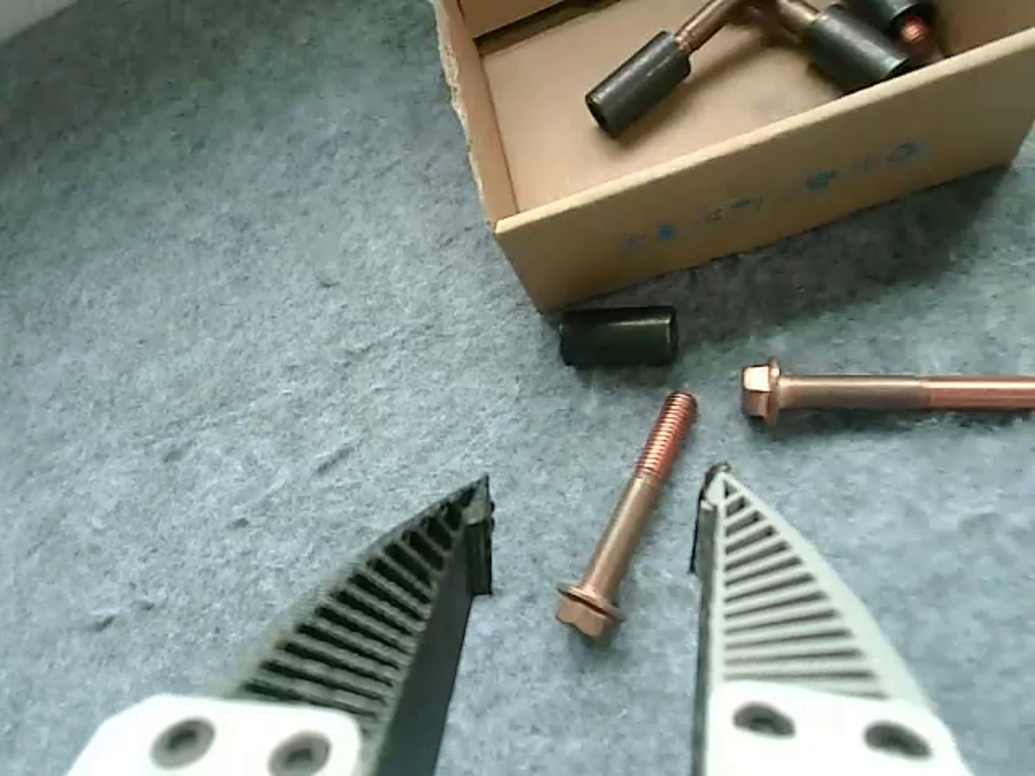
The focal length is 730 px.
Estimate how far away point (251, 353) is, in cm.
27.8
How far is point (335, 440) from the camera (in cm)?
25.3
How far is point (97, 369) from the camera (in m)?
0.298
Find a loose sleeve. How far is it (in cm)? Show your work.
Location: (618, 337)
Endpoints: (560, 340), (678, 334)
Size in pixels = √((678 - 560)² + (340 - 334)²) = 118 px
True size ≈ 3.6 cm
Depth = focal length · true size / size in pixels = 730 · 3.6 / 118 = 22.3 cm
